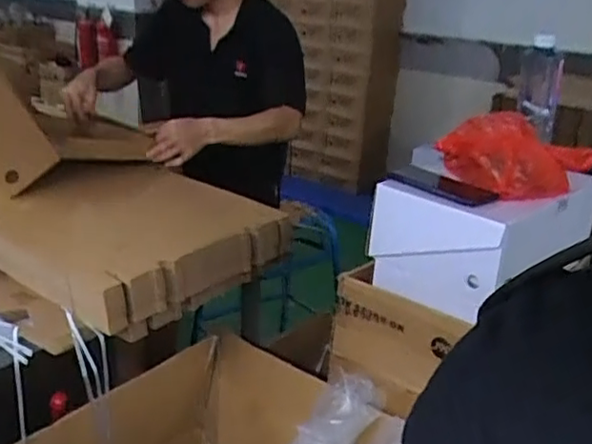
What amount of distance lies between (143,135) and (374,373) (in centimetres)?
65.9

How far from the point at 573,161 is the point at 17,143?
89.4 cm

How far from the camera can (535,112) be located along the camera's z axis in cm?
106.6

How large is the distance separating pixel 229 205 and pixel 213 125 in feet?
0.705

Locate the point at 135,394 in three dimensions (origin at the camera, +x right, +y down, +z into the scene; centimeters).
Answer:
(-27.4, 29.6, 108.1)

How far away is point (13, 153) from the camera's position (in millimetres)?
1030

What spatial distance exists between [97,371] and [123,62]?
0.912 metres

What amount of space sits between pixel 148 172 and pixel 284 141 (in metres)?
0.380

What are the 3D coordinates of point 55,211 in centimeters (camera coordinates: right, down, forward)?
(-42.1, -1.9, 110.7)

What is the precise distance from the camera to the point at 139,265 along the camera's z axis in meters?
1.252

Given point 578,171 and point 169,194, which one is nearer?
point 578,171

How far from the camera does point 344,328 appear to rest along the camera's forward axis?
104.2 centimetres

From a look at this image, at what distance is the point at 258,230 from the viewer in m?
1.043

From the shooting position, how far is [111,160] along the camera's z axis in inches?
48.59

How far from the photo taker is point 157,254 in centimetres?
125.0

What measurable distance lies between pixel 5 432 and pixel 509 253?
2.491 feet

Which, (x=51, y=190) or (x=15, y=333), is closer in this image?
(x=15, y=333)

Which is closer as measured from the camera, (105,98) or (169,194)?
(169,194)

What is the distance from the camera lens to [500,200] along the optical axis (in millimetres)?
926

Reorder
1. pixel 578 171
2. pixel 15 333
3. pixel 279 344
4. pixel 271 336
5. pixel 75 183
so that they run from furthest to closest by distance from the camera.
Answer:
pixel 271 336 → pixel 279 344 → pixel 75 183 → pixel 578 171 → pixel 15 333

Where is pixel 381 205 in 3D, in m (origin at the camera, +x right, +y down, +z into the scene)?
(0.135, -0.026, 0.992)

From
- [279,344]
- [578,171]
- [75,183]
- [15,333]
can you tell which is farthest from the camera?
[279,344]

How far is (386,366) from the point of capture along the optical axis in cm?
101.9
